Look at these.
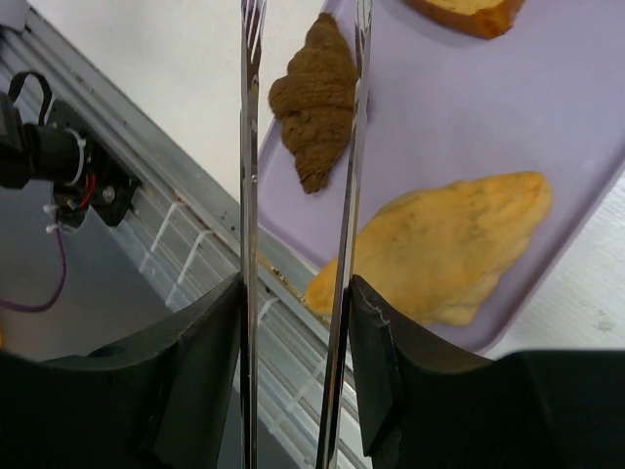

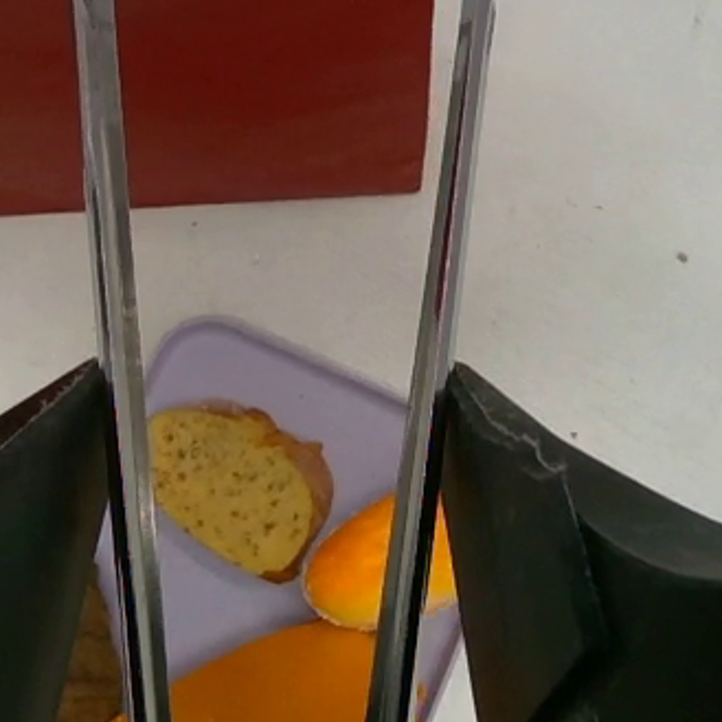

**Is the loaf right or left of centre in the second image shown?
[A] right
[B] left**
B

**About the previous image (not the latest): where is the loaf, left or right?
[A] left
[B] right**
B

